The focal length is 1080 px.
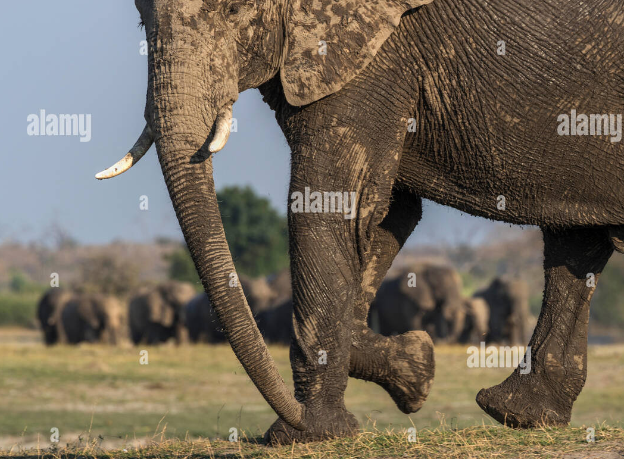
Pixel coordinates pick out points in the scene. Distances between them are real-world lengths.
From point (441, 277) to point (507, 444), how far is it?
88.5 feet

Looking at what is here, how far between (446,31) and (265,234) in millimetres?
49945

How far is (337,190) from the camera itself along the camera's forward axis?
23.7ft

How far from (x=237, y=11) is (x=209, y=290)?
1.86 meters

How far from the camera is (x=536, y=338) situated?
8520mm

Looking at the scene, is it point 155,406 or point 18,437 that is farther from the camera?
point 155,406

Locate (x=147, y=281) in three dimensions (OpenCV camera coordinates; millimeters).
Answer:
(-8417, 2649, 55275)

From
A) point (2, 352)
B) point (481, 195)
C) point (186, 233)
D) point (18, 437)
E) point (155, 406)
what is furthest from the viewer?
point (2, 352)

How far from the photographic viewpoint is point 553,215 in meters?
7.57

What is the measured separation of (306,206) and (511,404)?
2.42 metres

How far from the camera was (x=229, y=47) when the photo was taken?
22.7 feet

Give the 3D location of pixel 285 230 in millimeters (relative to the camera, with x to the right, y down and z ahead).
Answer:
(-230, 10, 9362)

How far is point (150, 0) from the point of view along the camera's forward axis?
6.90 metres

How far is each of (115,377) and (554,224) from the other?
55.2ft

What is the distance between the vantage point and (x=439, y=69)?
7.34 m

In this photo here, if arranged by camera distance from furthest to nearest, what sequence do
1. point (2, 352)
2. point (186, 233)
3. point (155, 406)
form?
1. point (2, 352)
2. point (155, 406)
3. point (186, 233)

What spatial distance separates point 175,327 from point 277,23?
31.7m

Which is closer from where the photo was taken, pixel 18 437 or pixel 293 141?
pixel 293 141

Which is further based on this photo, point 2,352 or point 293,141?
point 2,352

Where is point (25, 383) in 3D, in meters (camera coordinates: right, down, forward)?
(-5.61, 3.02, 21.21)

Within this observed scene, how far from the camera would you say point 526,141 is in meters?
7.40

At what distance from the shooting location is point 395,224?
838 cm

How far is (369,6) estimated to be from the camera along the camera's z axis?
7.24 metres
